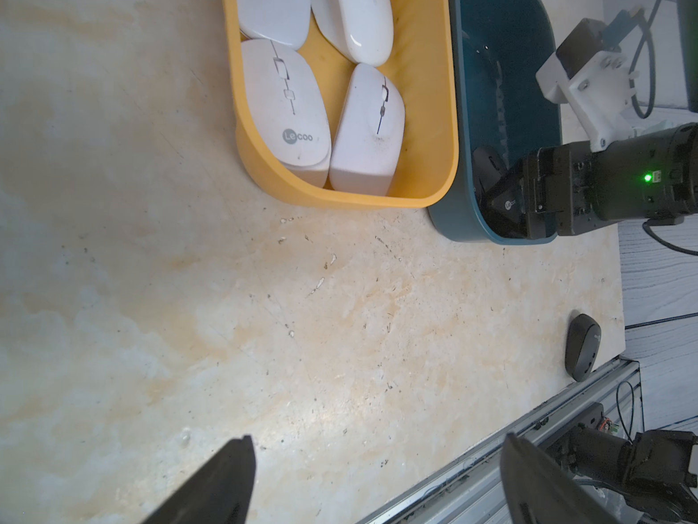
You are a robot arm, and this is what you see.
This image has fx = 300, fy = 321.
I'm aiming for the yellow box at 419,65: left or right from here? Right.
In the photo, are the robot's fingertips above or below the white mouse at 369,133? Below.
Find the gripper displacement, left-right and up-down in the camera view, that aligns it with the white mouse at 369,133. Right 2 millimetres and up 75 millimetres.
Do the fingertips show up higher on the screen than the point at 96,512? Yes.
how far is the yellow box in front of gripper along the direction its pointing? About 235 millimetres.
